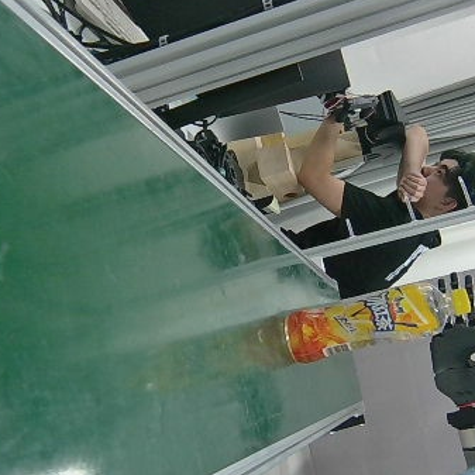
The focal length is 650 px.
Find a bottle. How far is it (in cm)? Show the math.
Pixel: (367, 329)
Opposite edges: (372, 293), (382, 340)
Apparent size = √((382 - 372)² + (340 - 293)²) = 48 px
Actual size ≈ 6.2 cm
Distance from the camera = focal length · actual size / apparent size = 650 · 6.2 / 48 = 84.0 cm
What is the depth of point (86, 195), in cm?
34.8
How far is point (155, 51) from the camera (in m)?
0.689
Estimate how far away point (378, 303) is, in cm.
83.7
